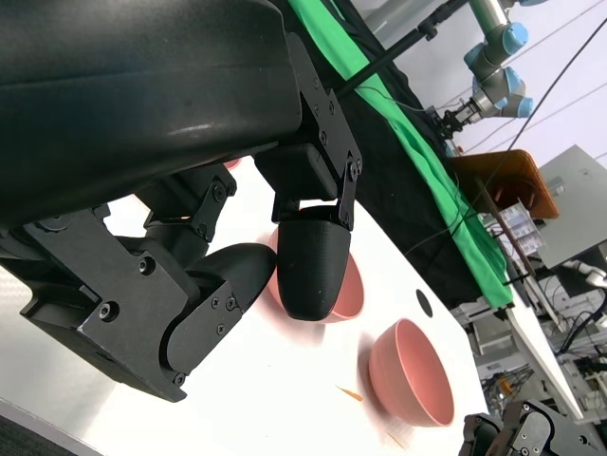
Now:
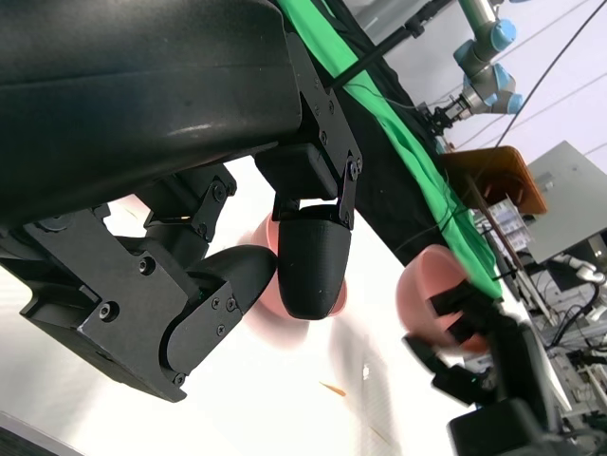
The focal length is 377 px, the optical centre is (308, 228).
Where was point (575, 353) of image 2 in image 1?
[582, 360]
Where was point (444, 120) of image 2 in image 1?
[454, 123]
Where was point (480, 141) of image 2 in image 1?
[490, 144]
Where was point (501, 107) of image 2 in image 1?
[511, 111]
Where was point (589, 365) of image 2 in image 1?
[598, 372]
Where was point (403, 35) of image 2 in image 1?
[415, 38]
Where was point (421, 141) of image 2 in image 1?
[431, 144]
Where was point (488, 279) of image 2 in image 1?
[499, 284]
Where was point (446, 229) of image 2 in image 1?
[456, 233]
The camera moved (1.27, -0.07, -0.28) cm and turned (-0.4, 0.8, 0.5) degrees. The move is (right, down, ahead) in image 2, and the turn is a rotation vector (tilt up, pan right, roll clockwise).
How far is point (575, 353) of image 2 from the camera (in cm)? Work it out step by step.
In image 1: (582, 360)
Lens distortion: small
Corrected for the turn = (582, 360) rotated by (0.4, -0.8, -0.5) degrees = (575, 353)
Disparity in x = 575 − 575 = 0 px, too small to triangulate
Estimated depth ≈ 285.7 cm
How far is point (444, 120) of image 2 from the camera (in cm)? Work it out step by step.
In image 1: (454, 123)
Lens distortion: small
Corrected for the turn = (454, 123) rotated by (0.4, -0.8, -0.5) degrees = (447, 119)
Disparity in x = 447 − 444 = 3 px, too small to triangulate
Estimated depth ≈ 135.3 cm
